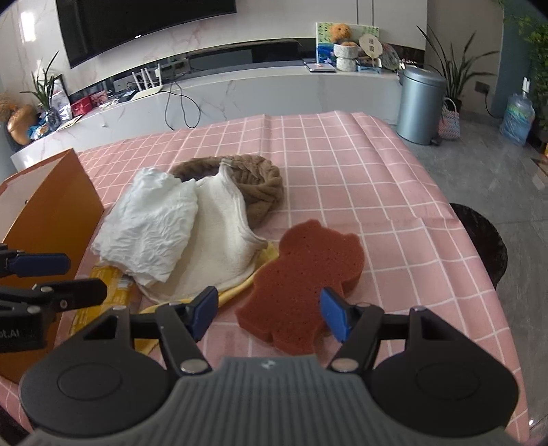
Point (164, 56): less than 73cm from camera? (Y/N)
N
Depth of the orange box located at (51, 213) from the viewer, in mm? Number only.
218
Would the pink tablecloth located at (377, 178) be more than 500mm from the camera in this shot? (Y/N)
N
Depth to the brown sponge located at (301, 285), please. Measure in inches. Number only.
7.5
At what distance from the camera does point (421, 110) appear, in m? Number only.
1.027
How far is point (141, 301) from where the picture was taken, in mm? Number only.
225
